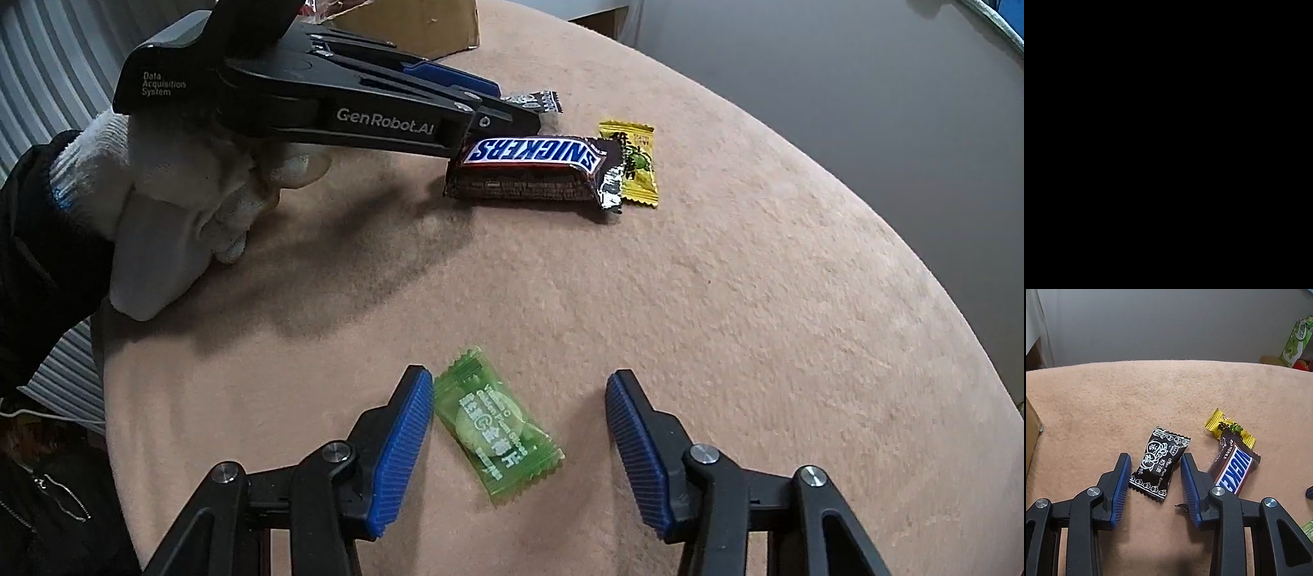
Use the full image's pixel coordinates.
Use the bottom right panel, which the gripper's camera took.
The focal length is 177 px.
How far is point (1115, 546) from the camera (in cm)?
8.8
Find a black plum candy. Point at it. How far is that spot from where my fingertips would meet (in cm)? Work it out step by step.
Where the fingertips would meet: pixel (1156, 459), depth ≈ 13.1 cm
Black plum candy: pixel (1159, 465), depth ≈ 11.6 cm
Ahead = object depth - fingertip depth = 11.6 - 13.1 = -1.5 cm
Right of the fingertips ≈ 0.3 cm
Down from the fingertips ≈ 0.0 cm
Straight-line distance = √(ahead² + right² + down²) = √((-1.5)² + 0.3² + 0.0²) = 1.5 cm
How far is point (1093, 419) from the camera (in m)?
0.146
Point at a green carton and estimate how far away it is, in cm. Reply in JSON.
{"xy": [1299, 341], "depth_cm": 58.9}
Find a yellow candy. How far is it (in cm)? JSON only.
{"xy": [1228, 427], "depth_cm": 13.7}
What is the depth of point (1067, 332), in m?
0.524
